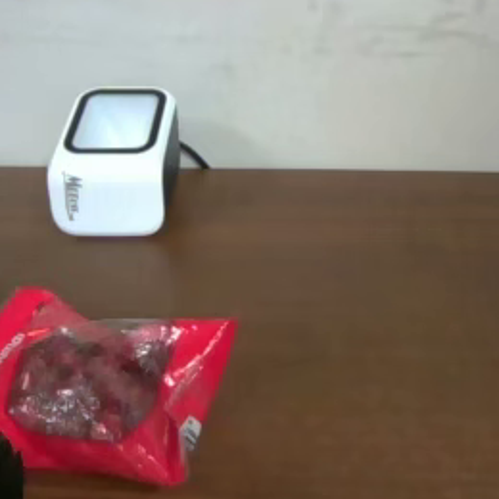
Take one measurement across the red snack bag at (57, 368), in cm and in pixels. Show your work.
Physical size ~ 8.5 cm
Edges: (43, 467), (66, 305)
Size in pixels = sqrt((66 - 43)**2 + (467 - 305)**2) = 164 px
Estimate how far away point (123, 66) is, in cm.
57.9
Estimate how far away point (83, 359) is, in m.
0.300
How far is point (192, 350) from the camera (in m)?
0.319
